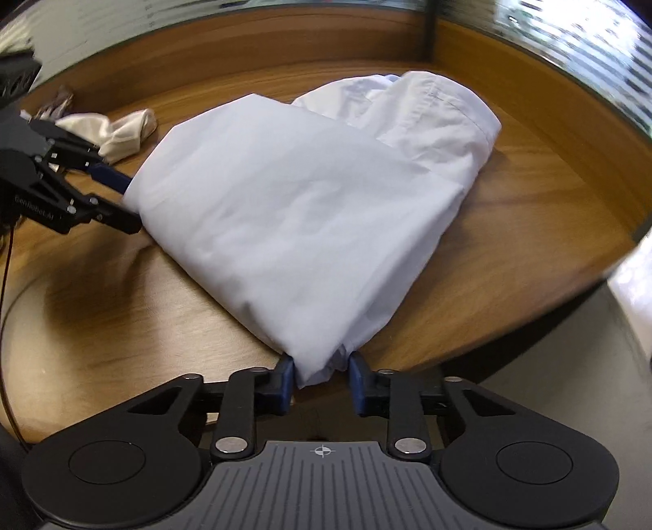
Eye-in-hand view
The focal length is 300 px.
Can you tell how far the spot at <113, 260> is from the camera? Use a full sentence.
The distance between the lens and the spot at <113, 260> is 22.1 centimeters.
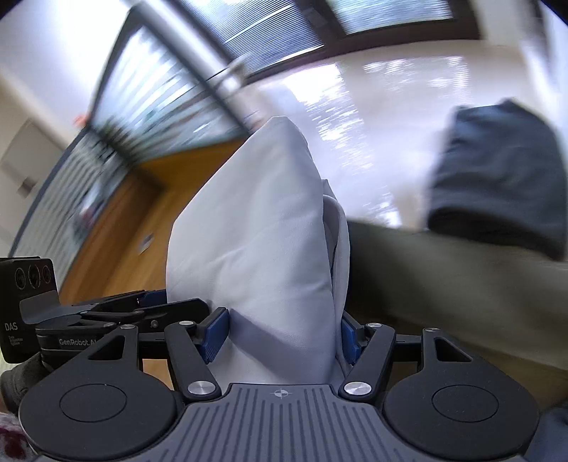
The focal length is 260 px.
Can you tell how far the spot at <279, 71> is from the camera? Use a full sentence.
The distance between the lens and the spot at <279, 71> is 125.6 centimeters.
